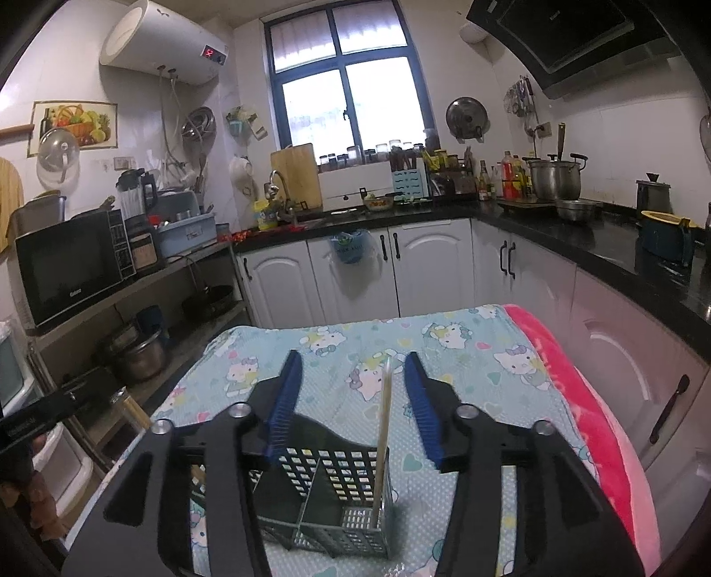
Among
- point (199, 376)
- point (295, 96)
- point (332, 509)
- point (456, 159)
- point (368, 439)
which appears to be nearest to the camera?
point (332, 509)

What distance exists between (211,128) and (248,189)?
1.740 ft

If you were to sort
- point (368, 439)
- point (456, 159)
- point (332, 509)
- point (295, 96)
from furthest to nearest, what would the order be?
point (295, 96) → point (456, 159) → point (368, 439) → point (332, 509)

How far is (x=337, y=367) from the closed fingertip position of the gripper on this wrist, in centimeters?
38.8

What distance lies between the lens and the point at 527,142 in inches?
48.17

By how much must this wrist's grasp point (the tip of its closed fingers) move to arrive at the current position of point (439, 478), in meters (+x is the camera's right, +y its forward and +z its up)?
(0.098, 0.119, -0.178)

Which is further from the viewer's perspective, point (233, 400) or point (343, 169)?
point (343, 169)

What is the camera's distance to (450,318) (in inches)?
23.14

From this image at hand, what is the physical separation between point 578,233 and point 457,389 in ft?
1.61

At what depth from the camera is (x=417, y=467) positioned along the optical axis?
0.888 ft

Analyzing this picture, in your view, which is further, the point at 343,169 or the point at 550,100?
the point at 343,169

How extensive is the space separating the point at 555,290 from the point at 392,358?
0.44 m

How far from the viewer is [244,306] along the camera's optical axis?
56.21 inches

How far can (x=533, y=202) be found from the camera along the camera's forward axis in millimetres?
736

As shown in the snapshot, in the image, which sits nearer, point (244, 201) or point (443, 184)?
point (443, 184)

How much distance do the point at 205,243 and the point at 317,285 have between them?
63.2 centimetres

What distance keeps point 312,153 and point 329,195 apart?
0.32m

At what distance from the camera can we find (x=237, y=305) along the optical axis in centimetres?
140.3

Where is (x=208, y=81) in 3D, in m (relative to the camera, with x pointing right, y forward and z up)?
(-0.997, 1.257, 1.451)

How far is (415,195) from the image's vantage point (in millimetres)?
1650

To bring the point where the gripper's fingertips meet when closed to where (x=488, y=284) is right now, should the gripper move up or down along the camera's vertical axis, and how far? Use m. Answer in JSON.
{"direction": "up", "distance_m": 0.069}

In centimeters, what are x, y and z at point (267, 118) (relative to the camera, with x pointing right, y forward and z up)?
(-62.3, 162.0, 125.8)

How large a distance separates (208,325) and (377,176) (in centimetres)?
135.6

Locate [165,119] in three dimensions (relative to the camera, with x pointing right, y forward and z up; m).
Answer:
(-1.156, 1.128, 1.066)

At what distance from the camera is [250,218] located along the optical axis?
175.8 centimetres

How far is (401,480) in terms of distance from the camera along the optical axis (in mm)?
258

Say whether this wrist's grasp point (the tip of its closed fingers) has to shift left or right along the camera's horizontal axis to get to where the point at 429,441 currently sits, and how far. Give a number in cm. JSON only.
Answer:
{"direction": "right", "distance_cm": 2.2}
